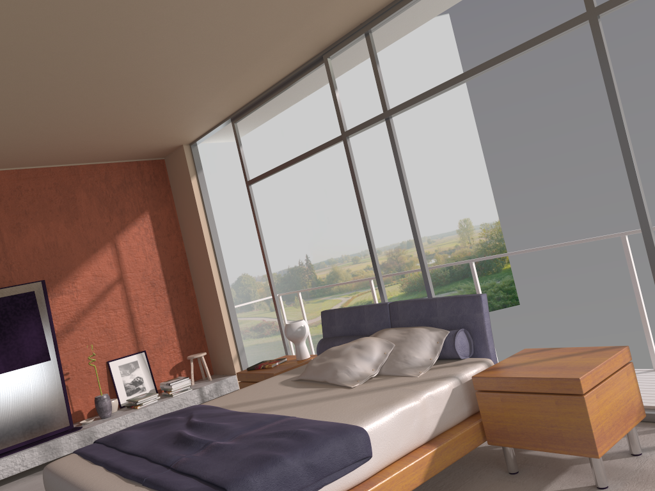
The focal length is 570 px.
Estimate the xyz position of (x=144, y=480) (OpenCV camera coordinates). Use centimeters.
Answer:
(-84, 108, 260)

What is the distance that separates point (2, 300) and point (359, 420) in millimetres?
4408

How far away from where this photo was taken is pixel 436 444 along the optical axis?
2.97m

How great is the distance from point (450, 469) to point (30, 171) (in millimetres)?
5489

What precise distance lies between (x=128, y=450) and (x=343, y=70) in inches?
156

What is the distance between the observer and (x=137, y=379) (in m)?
6.65

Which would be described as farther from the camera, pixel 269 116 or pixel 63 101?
pixel 269 116

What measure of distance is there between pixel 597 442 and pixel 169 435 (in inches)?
89.2

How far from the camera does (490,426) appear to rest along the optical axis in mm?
3105

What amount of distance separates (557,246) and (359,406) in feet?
7.50

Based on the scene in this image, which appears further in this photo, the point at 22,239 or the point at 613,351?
the point at 22,239

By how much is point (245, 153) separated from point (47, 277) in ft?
59.6

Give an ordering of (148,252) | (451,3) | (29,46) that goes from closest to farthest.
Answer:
(29,46) < (451,3) < (148,252)

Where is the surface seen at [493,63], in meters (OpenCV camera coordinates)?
(1.10, -1.20, 3.74)

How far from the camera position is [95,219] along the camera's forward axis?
6720 mm

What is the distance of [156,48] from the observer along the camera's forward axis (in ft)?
13.5

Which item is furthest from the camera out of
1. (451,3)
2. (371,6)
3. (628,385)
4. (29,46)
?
(451,3)

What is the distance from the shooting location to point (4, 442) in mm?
5374

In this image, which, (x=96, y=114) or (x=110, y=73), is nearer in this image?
(x=110, y=73)

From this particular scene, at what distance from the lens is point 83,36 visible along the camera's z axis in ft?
12.1

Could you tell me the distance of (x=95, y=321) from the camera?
6527 mm

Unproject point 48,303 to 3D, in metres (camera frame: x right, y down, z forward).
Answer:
(-2.90, 0.61, 5.90)

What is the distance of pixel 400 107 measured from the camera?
440cm
